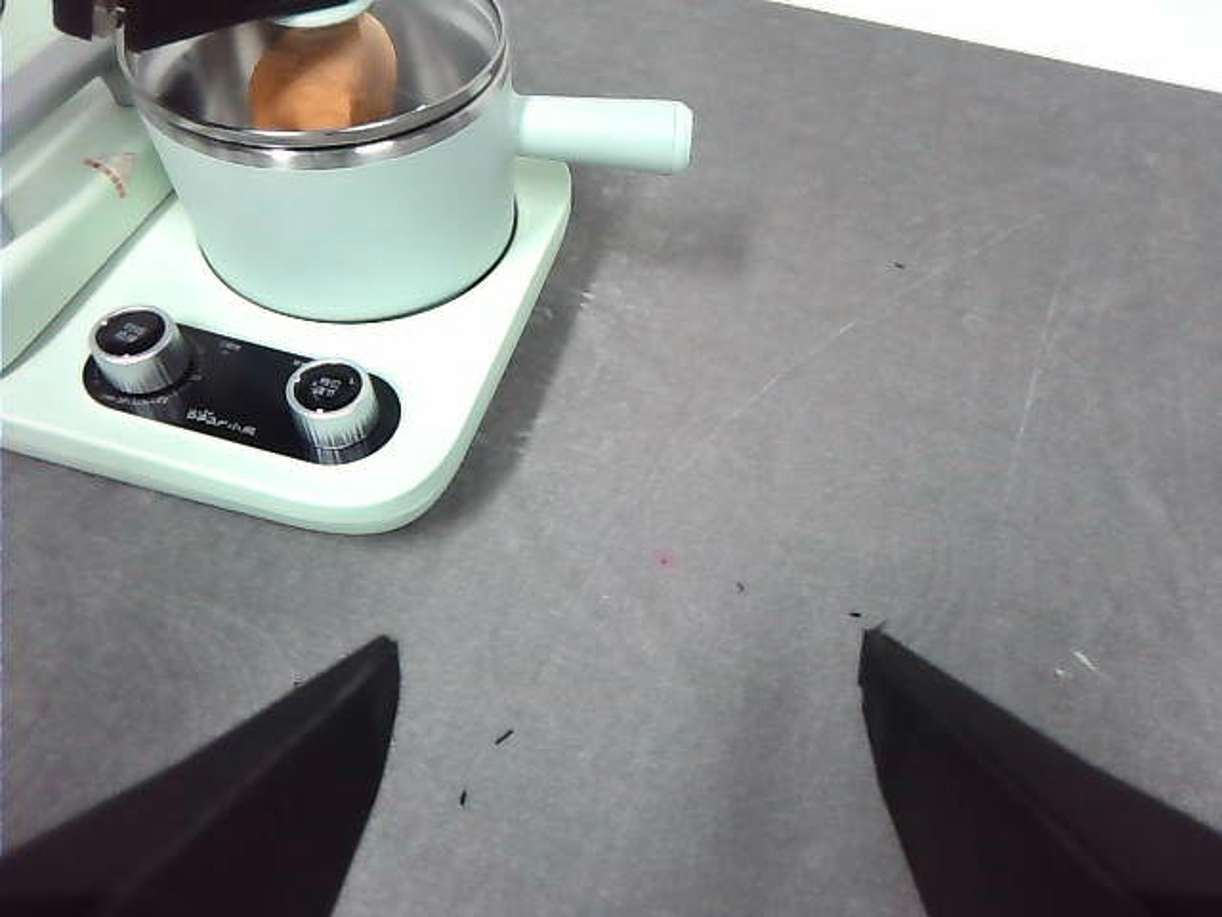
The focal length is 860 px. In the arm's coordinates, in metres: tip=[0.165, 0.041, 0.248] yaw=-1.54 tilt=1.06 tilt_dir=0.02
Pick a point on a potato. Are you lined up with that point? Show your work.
Potato: at (321, 73)
Spot straight below the gripper: below the image
Offset right in the image ~ -0.127 m
Offset up in the image ~ 0.296 m
Image right, in the arm's axes = (cos(yaw), sin(yaw)) = (cos(-1.54), sin(-1.54)) = (0.031, -1.000)
Image up, in the arm's axes = (-sin(yaw), cos(yaw)) = (1.000, 0.031)
Move = offset right * image right + offset up * image up = -0.127 * (0.031, -1.000) + 0.296 * (1.000, 0.031) = (0.292, 0.136) m
New position = tip + move = (0.165, 0.041) + (0.292, 0.136) = (0.457, 0.177) m
Distance to move = sqrt(0.292**2 + 0.136**2) = 0.322 m
Lined up (within 0.02 m)? 0.322 >= 0.02, so no
